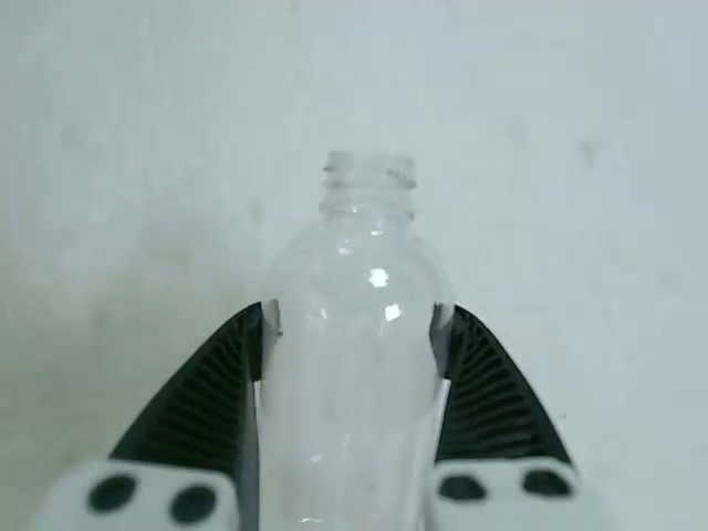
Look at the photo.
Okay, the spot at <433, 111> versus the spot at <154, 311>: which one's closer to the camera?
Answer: The spot at <154, 311>.
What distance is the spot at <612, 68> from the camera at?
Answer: 26.2 centimeters.
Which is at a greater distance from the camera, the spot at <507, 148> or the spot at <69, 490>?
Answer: The spot at <507, 148>.
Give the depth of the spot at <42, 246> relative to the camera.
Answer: 19.0 centimeters.
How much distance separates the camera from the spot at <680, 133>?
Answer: 25.5 centimeters.
